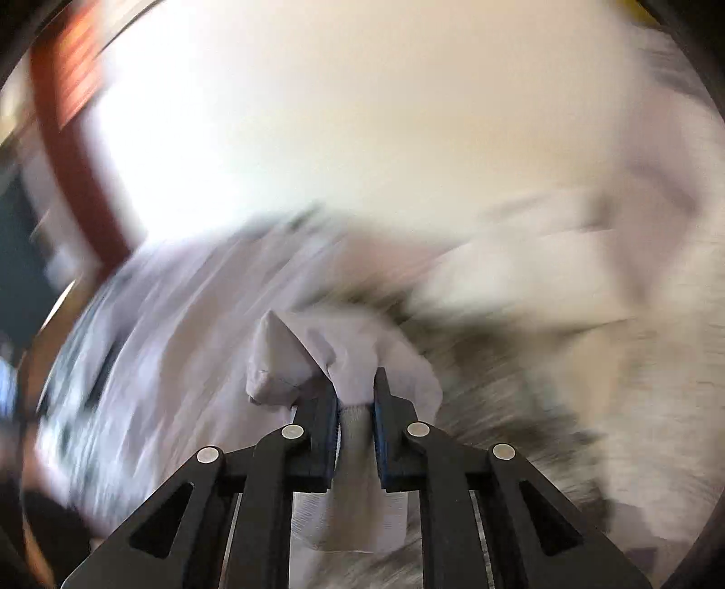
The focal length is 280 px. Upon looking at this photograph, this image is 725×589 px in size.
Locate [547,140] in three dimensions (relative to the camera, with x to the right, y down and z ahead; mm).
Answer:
(418, -365, 424)

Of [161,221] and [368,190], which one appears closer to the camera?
[368,190]

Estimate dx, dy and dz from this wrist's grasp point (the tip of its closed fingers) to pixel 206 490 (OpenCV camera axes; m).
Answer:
(-0.040, 0.010, -0.076)

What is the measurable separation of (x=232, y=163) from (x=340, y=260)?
0.400 meters

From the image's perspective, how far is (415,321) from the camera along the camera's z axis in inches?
19.31

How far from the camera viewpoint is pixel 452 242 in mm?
697

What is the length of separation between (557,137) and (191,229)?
1.091 metres

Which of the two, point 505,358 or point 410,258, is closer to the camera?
point 505,358

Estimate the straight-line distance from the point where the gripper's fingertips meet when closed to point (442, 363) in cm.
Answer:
33.7

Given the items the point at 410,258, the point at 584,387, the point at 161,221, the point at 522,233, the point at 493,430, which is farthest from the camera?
the point at 161,221

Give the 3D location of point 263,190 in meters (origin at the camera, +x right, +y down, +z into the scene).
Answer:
(-0.247, -0.312, 0.676)

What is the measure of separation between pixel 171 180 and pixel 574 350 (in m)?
1.063

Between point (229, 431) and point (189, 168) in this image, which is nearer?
point (229, 431)

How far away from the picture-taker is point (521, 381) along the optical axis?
396 millimetres

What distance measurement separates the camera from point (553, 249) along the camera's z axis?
0.384m

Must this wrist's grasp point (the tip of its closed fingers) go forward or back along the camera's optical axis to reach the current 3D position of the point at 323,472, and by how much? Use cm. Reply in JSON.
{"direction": "back", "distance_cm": 6.1}

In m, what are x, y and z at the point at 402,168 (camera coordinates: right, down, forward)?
(0.105, -0.314, 0.576)

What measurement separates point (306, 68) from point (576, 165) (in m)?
0.638

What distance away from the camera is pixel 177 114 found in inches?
19.76

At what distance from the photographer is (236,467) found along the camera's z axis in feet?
0.217

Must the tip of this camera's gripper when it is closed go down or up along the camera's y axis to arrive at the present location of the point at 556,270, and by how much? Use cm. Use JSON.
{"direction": "up", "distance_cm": 9.5}

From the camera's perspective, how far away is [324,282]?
0.574 m

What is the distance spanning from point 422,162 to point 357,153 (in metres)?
0.146

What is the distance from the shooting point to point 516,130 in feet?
1.430

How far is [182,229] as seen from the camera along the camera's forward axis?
0.821m

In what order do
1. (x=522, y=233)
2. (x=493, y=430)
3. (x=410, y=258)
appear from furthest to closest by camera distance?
(x=410, y=258) → (x=522, y=233) → (x=493, y=430)

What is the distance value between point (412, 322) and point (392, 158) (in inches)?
14.37
